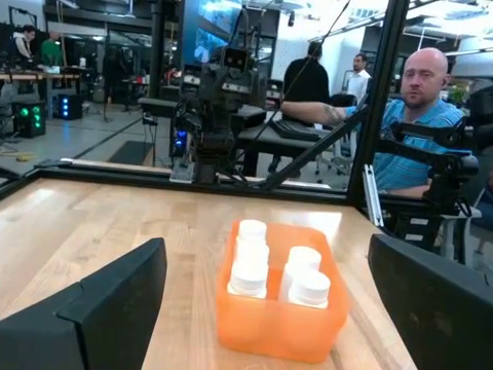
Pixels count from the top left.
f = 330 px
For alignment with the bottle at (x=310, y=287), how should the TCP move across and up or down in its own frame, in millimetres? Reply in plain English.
Move 62 millimeters right and 142 millimeters down.

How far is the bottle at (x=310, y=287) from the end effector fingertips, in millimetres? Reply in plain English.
Around 231 millimeters to the bottle at (x=310, y=287).

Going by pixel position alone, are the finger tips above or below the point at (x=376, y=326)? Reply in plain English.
The finger tips appear above the point at (x=376, y=326) in the camera image.

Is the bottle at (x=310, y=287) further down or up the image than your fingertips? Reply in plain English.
The bottle at (x=310, y=287) is further down in the image.

